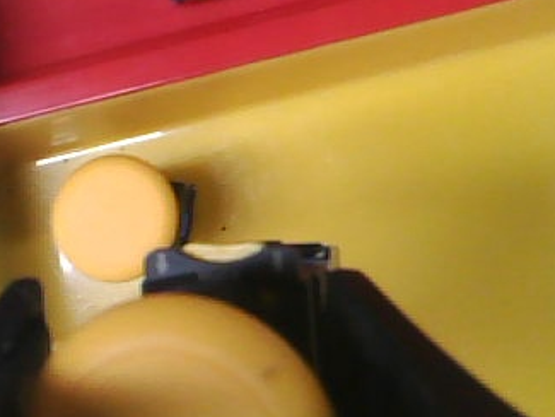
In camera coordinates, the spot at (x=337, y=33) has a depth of 29.5 centimetres.
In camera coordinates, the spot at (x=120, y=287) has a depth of 31.5 centimetres.
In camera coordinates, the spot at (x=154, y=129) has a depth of 32.4 centimetres.
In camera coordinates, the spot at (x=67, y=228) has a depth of 25.0 centimetres.
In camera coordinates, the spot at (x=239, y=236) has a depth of 32.6 centimetres.
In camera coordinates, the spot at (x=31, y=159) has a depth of 32.3 centimetres.
